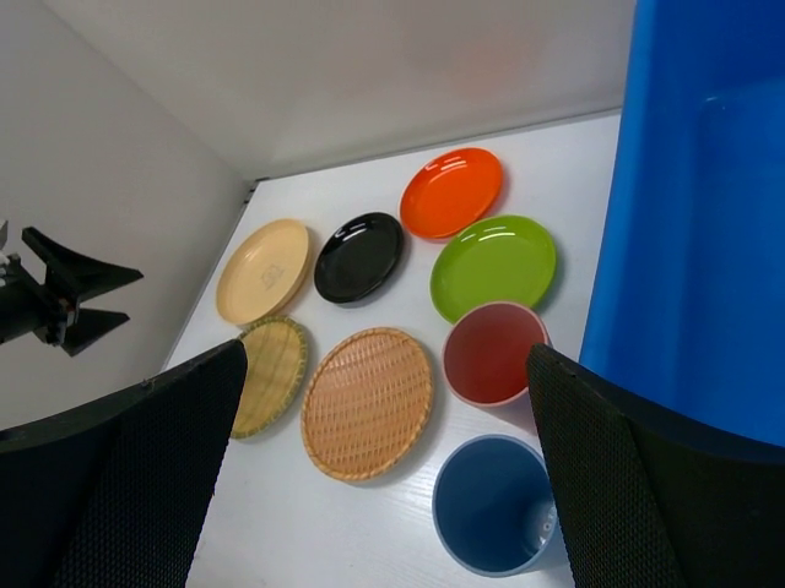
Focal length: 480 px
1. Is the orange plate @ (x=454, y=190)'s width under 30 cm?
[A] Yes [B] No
A
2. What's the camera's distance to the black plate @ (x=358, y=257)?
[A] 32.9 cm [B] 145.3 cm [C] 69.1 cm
C
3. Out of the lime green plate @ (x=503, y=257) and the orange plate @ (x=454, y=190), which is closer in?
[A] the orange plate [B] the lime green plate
B
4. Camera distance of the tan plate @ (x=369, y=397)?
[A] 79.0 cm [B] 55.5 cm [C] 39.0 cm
B
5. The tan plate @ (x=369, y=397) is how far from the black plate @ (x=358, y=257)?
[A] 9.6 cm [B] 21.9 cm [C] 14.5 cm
B
